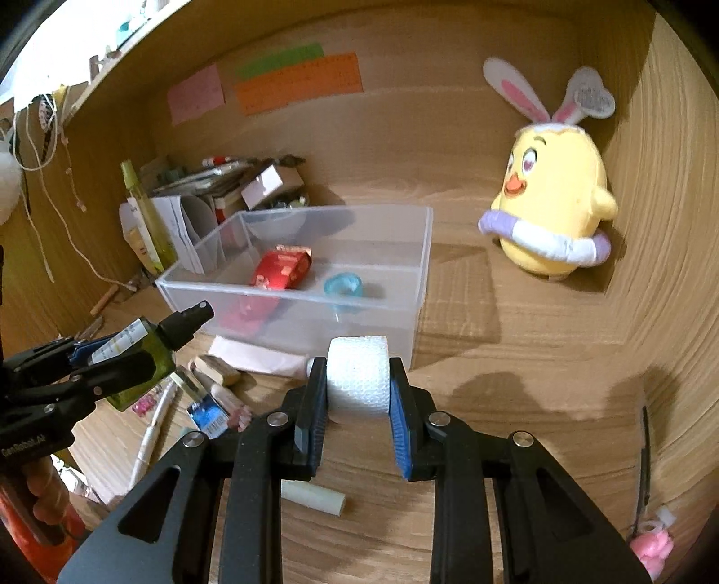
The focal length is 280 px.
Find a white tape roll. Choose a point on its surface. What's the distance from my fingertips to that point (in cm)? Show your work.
Where the fingertips would meet: at (356, 373), depth ~ 12.9 cm
White tape roll: at (358, 361), depth ~ 10.8 cm
Forward = object depth - fingertip depth = 10.8 - 12.9 = -2.1 cm
Right of the fingertips ~ 0.0 cm
Down from the fingertips ~ -1.1 cm
Distance = sqrt(forward**2 + right**2 + down**2) = sqrt((-2.1)**2 + 0.0**2 + (-1.1)**2) = 2.4 cm
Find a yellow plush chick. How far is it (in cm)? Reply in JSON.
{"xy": [555, 179], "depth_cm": 19.4}
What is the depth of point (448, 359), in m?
0.216
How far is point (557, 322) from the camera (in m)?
0.221
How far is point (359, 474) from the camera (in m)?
0.153
